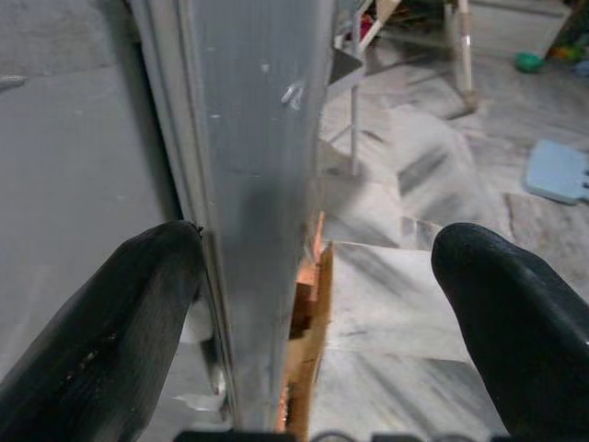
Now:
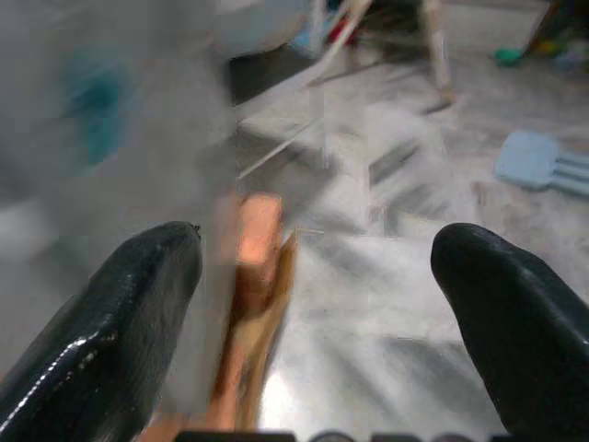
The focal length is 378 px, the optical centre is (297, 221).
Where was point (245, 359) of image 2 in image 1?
[289, 385]
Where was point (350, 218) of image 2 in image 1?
[383, 230]
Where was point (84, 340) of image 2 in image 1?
on the gripper
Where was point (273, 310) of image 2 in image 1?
[314, 331]
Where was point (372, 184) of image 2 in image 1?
[402, 193]
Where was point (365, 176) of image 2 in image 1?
[395, 184]
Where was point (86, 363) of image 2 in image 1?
on the gripper
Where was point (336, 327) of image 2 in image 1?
[377, 347]
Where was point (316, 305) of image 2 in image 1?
[354, 323]
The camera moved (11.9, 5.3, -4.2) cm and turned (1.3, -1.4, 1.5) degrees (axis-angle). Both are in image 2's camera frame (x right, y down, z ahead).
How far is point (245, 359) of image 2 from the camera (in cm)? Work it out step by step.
Match in image 1: (289, 385)
Lens distortion: small
With the camera's turn undone = (289, 385) rotated by (-1.3, 1.4, -1.5) degrees = (303, 395)
Parallax in x = 303 − 245 = 58 px
Pixels from centre = 303 − 297 = 6 px
Depth = (focal length × move right − pixels from centre × move ahead) ÷ parallax = (378 × 11.9 − 6 × (-4.2)) ÷ 58 = (4498.2 − (-25.2)) ÷ 58 = 4523.4 ÷ 58 = 78.0 cm
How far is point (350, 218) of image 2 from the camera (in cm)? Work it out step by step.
Match in image 1: (383, 230)
Lens distortion: small
With the camera's turn undone = (383, 230) rotated by (-1.3, 1.4, -1.5) degrees = (393, 236)
Parallax in x = 393 − 350 = 43 px
Pixels from centre = 393 − 297 = 96 px
Depth = (focal length × move right − pixels from centre × move ahead) ÷ parallax = (378 × 11.9 − 96 × (-4.2)) ÷ 43 = (4498.2 − (-403.2)) ÷ 43 = 4901.4 ÷ 43 = 114.0 cm
